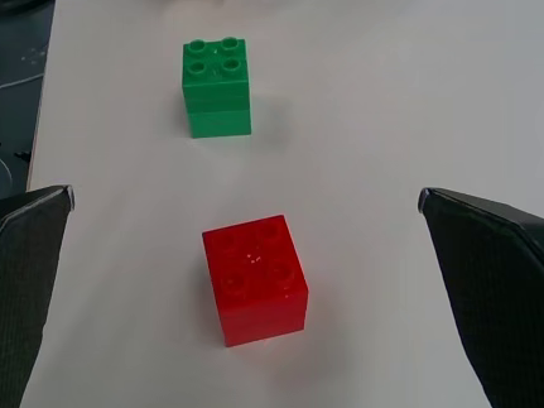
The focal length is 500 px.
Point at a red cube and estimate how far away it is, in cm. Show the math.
Location: (255, 278)
Endpoints: (213, 290), (302, 270)
Size in the image = sqrt((302 - 213)^2 + (290 - 270)^2) = 91 px
Physical size: about 2.8 cm
Distance = focal length * physical size / size in the image = 500 * 2.8 / 91 = 15.4 cm
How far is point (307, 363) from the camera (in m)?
0.175
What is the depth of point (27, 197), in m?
0.086
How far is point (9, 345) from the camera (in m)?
0.071
